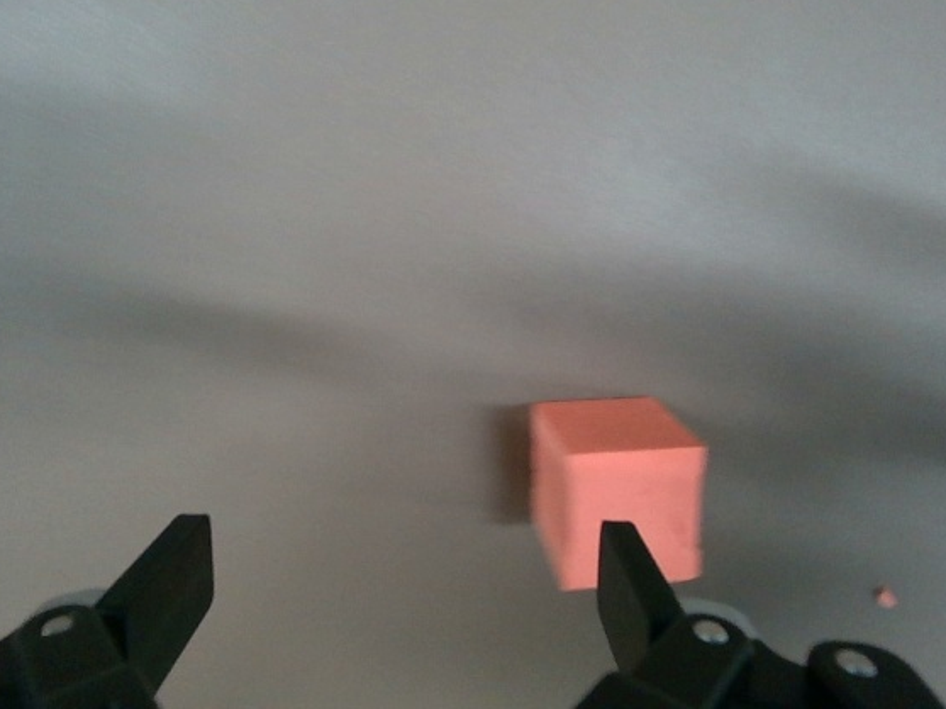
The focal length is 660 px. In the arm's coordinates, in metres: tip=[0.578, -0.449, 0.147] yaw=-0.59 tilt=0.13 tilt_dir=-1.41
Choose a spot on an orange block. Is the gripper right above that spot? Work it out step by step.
Orange block: at (614, 458)
Going straight down, the gripper lands at: (398, 389)
Error right in the image ≈ 0.081 m
Error up in the image ≈ -0.012 m
Image right, in the arm's axes = (cos(yaw), sin(yaw)) = (cos(-0.59), sin(-0.59)) = (0.831, -0.556)
Image up, in the arm's axes = (-sin(yaw), cos(yaw)) = (0.556, 0.831)
Move = error right * image right + error up * image up = 0.081 * (0.831, -0.556) + (-0.012) * (0.556, 0.831) = (0.061, -0.055) m
New position = tip + move = (0.578, -0.449) + (0.061, -0.055) = (0.639, -0.504) m
Length of the move = sqrt(0.061^2 + (-0.055)^2) = 0.082 m
Lined up (within 0.02 m)? 0.082 >= 0.02, so no
